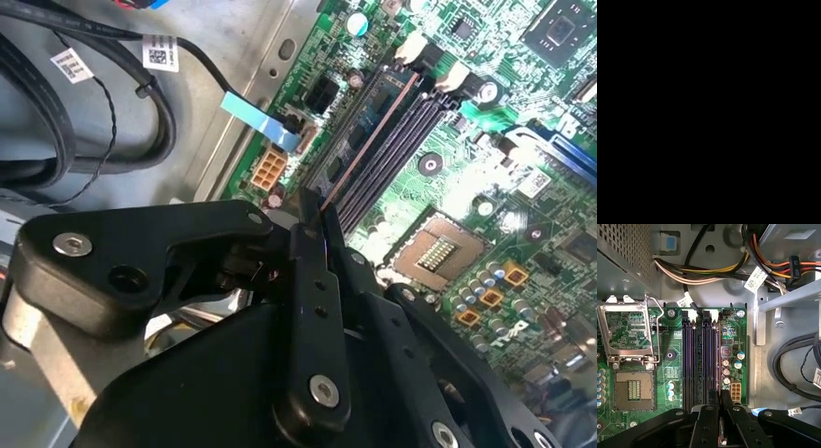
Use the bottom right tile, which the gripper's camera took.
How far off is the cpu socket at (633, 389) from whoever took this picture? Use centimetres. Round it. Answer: 19 centimetres.
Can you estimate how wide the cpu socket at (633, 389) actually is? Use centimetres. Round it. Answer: Approximately 4 centimetres.
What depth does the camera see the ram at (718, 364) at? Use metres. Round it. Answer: The camera is 0.18 metres from the ram at (718, 364).
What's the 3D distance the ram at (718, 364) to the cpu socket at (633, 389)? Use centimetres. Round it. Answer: It's about 9 centimetres.
